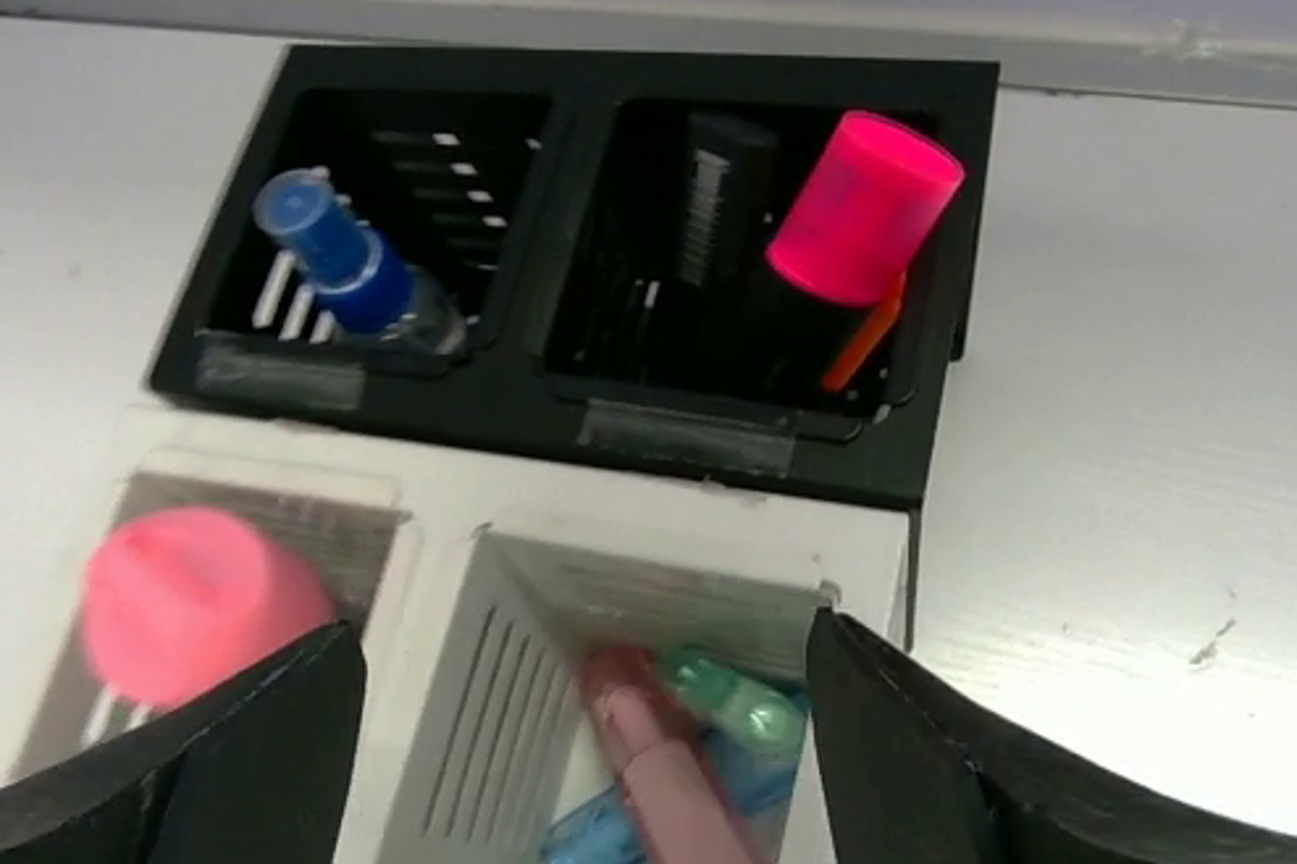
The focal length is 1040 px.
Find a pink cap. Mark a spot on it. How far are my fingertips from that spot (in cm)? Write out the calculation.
Where the fingertips would meet: pixel (583, 643), depth ≈ 14.9 cm
Pink cap: pixel (195, 607), depth ≈ 19.6 cm
Forward = object depth − fingertip depth = 19.6 − 14.9 = 4.7 cm
Right of the fingertips ≈ -7.5 cm
Down from the fingertips ≈ 0.0 cm
Distance = √(forward² + right² + down²) = √(4.7² + (-7.5)² + 0.0²) = 8.9 cm
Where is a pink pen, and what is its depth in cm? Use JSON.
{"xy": [668, 804], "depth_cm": 26.5}
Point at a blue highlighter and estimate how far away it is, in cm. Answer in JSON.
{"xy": [340, 261], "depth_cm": 23.9}
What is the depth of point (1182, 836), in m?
0.07
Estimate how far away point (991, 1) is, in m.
0.39
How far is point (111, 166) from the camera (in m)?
0.48
